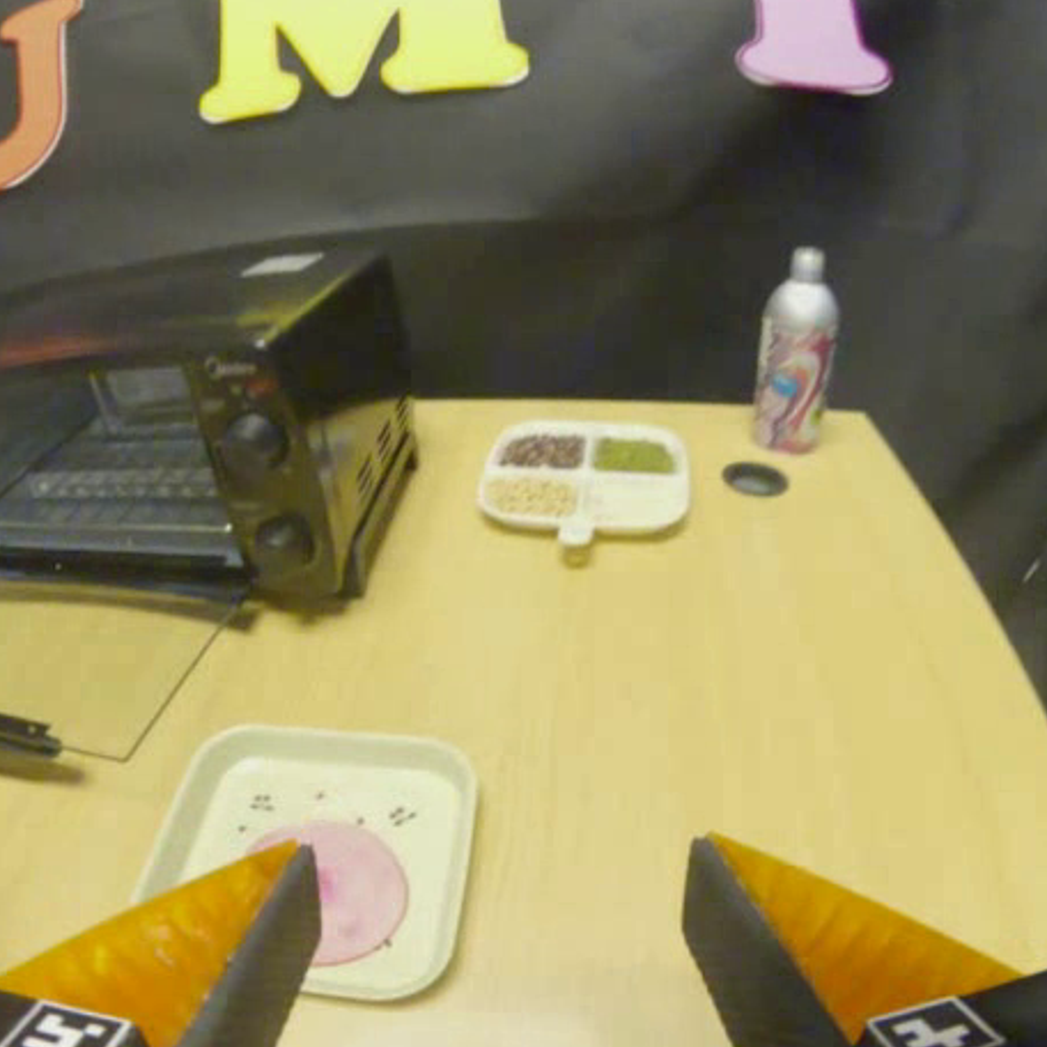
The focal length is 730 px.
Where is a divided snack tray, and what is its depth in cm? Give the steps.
Pixel: (570, 481)
Edges: (478, 483), (689, 483)
Span in pixels = 689 - 478 = 211 px
Physical span ≈ 16.0 cm
Distance = focal length * physical span / span in pixels = 730 * 16.0 / 211 = 55.4 cm
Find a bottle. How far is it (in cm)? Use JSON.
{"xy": [807, 315], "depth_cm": 51.6}
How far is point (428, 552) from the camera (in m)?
0.501
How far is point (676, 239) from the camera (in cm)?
66.1
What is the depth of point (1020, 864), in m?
0.254
